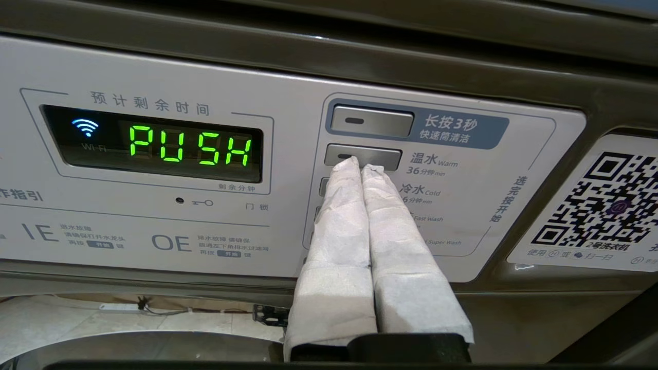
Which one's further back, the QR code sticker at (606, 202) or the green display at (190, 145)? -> The QR code sticker is the farther one.
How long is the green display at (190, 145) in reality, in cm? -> It's about 7.1 cm long.
